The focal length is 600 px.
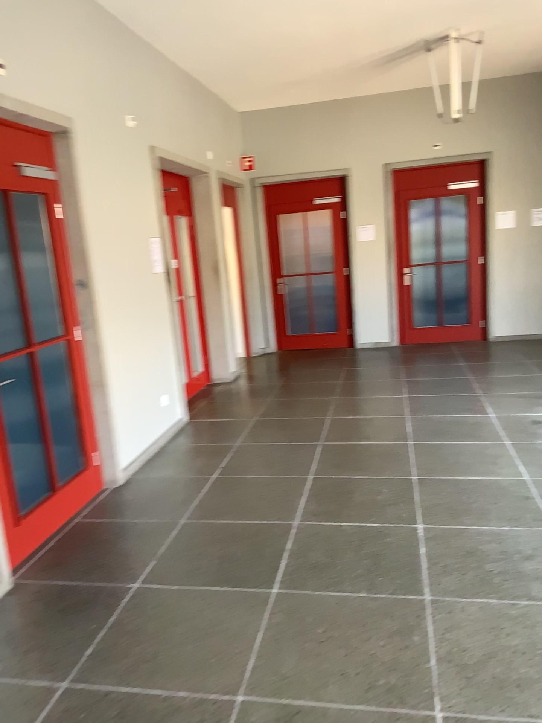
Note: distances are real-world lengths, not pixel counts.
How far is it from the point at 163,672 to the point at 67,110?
3.39 m

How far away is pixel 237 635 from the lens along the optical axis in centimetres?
248

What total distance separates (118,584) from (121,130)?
11.3 ft

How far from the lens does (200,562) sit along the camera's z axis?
3072mm

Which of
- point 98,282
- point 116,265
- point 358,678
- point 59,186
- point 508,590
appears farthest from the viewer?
point 116,265

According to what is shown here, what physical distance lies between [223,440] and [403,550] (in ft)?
7.35

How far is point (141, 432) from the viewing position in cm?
491

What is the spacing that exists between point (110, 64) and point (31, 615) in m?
3.90

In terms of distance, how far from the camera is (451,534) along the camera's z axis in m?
3.18

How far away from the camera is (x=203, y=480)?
13.7 ft

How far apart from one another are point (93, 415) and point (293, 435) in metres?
1.67

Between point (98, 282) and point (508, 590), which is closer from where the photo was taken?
point (508, 590)

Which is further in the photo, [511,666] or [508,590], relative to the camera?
[508,590]

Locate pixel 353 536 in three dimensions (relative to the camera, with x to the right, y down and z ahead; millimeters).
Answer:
(446, 982, 3225)

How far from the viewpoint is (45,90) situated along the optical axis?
3705 mm

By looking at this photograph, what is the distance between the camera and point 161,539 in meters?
3.35

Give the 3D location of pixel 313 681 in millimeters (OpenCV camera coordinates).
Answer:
(160, 1199, 2203)

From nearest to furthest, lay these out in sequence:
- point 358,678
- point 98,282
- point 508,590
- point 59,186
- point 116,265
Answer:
point 358,678
point 508,590
point 59,186
point 98,282
point 116,265

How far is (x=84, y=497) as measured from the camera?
3961 millimetres

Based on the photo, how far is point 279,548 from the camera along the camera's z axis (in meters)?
3.16

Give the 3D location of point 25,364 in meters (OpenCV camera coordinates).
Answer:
(-1.40, 0.06, 3.45)

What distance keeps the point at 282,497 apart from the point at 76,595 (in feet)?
4.56
